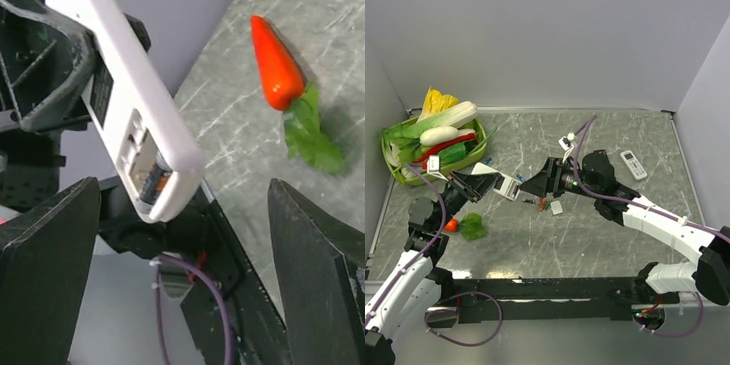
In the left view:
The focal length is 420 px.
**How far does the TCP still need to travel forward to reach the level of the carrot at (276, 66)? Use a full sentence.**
Looking down the gripper's axis, the fingertips are behind the carrot at (276, 66) by 28.9 centimetres.

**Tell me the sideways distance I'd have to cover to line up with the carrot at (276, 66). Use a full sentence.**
In the left-right direction, the carrot at (276, 66) is displaced from the claw by 9.3 centimetres right.

